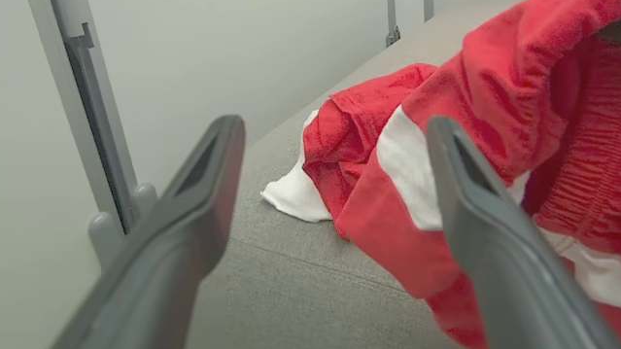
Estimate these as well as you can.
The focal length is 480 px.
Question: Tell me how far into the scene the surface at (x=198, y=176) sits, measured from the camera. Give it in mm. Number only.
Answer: 93

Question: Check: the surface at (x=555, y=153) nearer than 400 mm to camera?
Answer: Yep

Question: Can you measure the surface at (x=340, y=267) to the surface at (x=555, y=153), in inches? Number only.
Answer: 10.2

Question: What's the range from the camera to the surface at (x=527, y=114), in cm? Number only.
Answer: 15.2

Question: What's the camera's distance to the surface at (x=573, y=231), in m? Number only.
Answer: 0.174

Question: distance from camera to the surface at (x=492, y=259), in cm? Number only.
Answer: 7.2

